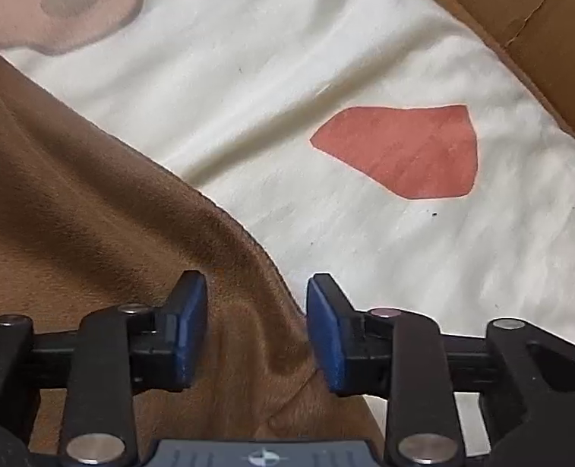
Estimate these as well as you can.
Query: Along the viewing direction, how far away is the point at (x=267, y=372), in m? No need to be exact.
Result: 0.17 metres
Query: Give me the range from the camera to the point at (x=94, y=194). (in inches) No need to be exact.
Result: 7 inches
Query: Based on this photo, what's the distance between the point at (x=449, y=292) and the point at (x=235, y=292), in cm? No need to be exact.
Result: 9 centimetres
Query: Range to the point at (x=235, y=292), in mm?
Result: 173 millimetres
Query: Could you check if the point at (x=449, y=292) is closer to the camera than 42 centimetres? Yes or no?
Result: yes
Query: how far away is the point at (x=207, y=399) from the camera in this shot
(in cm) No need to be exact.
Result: 17 centimetres
